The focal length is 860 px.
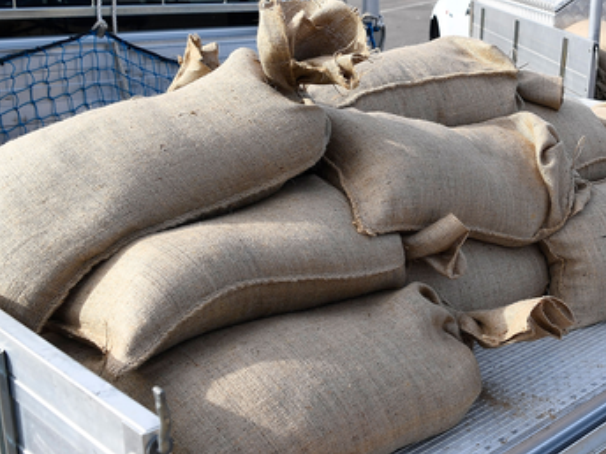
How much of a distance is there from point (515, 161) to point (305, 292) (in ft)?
2.59

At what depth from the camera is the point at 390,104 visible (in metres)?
2.31

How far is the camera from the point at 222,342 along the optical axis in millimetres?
1603

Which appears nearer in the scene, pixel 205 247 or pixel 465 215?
pixel 205 247

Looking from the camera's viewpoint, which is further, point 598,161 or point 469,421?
point 598,161

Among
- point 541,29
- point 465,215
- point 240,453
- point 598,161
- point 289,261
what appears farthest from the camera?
point 541,29

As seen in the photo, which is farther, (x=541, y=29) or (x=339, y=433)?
(x=541, y=29)

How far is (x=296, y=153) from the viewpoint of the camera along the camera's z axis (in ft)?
6.03

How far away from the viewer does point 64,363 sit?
3.95 feet

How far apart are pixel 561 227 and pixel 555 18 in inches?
100

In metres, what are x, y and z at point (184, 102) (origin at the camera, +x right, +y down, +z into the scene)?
(-0.25, -0.26, 1.85)

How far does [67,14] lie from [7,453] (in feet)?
7.32

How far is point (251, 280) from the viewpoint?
5.25 feet

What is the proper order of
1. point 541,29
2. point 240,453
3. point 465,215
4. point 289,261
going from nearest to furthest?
point 240,453, point 289,261, point 465,215, point 541,29

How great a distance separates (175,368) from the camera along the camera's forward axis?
1556 millimetres

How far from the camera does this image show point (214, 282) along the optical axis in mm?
1545

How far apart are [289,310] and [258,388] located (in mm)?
276

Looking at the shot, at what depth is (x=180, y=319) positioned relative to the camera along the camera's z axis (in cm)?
150

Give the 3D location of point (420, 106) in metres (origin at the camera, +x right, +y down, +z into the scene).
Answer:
(0.32, -0.33, 2.36)

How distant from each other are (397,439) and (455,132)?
2.99 feet

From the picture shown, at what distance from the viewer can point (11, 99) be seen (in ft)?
9.98

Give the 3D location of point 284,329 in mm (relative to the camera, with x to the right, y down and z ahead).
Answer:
(-33, 191, 1624)

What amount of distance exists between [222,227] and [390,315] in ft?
1.21
